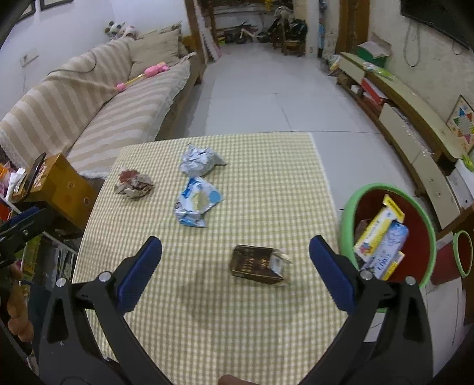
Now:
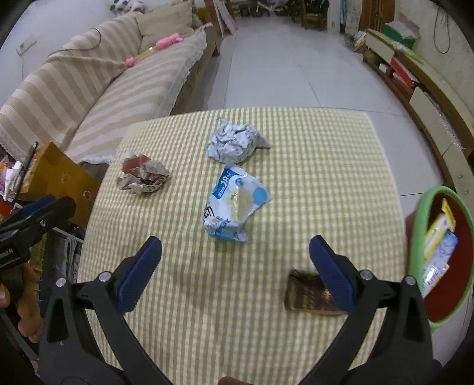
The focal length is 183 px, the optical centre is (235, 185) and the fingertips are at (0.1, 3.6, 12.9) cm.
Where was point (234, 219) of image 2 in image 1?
[195, 209]
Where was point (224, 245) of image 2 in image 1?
[189, 230]
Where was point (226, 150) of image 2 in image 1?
[192, 166]
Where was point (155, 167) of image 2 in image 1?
[143, 178]
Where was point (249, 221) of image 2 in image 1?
[207, 214]
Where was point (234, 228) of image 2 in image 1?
[195, 215]
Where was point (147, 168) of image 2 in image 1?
[138, 178]
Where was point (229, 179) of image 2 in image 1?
[193, 185]
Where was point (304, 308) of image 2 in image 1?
[242, 271]
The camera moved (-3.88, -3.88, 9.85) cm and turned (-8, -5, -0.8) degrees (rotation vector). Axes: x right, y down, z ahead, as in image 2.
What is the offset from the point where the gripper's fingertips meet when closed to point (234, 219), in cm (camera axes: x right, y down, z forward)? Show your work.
Same point in image 1: (195, 209)
Lens distortion: small
With the camera's turn undone = (195, 209) rotated by (8, 5, 0.8) degrees = (212, 183)
Parallax in y = 183 - 219 = -36 px
Pixels from centre = 183 - 185 = -2 px
Depth = (focal length × move down - pixels from centre × move ahead) / parallax = (183 × (-3.88) - (-2) × 9.85) / (-36) = (-710.04 - (-19.7)) / (-36) = -690.34 / (-36) = 19.2 cm
Right of the camera = (x - centre x) × depth / focal length = (234 - 235) × 19.2 / 183 = -0.1 cm
Down from the camera = (y - centre y) × depth / focal length = (219 - 185) × 19.2 / 183 = 3.6 cm
From the fingertips = (right, down, depth) - fingertips = (-0.1, 3.6, 19.2) - (0.1, 3.6, 12.9) = (-0.2, 0.0, 6.3) cm
Between the fingers? no
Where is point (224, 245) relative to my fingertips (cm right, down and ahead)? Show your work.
Same point in image 1: (189, 230)
Lens distortion: small
With the camera's turn undone = (189, 230) rotated by (8, 5, 0.8) degrees = (206, 203)
Parallax in y = 203 - 245 = -42 px
Pixels from centre = 203 - 185 = 18 px
Depth = (focal length × move down - pixels from centre × move ahead) / parallax = (183 × (-3.88) - 18 × 9.85) / (-42) = (-710.04 - 177.3) / (-42) = -887.34 / (-42) = 21.1 cm
Right of the camera ≈ -1.3 cm
Down from the camera ≈ 7.1 cm
From the fingertips = (right, down, depth) - fingertips = (-1.3, 7.1, 21.1) - (0.1, 3.6, 12.9) = (-1.4, 3.5, 8.2) cm
Between the fingers? no
